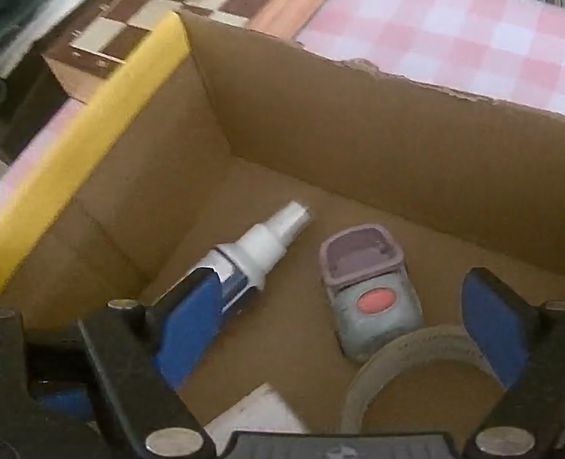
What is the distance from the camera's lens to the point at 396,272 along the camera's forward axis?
0.249 m

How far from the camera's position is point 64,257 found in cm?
25.1

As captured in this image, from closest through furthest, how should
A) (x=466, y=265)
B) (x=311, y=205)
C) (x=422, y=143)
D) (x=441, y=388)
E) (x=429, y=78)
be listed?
(x=422, y=143), (x=441, y=388), (x=466, y=265), (x=311, y=205), (x=429, y=78)

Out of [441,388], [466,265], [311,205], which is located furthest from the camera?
[311,205]

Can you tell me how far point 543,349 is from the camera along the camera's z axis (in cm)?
7.8

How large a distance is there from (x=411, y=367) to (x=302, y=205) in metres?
0.113

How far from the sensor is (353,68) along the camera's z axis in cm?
21.8

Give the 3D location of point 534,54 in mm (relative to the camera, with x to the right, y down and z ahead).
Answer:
(172, -117, 344)

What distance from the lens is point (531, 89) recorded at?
33.0cm

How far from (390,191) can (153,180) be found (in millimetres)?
122

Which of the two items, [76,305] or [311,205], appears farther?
[311,205]

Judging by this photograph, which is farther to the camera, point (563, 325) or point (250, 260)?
point (250, 260)

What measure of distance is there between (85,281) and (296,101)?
0.449 ft

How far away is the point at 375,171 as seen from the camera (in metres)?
0.272

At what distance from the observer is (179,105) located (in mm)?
282

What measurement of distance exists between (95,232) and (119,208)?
0.018 m

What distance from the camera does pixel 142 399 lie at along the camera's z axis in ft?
0.232

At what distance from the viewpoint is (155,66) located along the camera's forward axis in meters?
0.254

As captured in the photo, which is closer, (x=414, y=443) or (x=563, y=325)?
(x=414, y=443)

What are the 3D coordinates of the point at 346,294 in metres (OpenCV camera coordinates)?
(0.028, 0.029, 0.250)

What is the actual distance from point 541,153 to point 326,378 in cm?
14.8

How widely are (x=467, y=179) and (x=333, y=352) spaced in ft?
0.355

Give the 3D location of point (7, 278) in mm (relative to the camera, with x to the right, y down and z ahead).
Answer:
(-119, 25, 223)
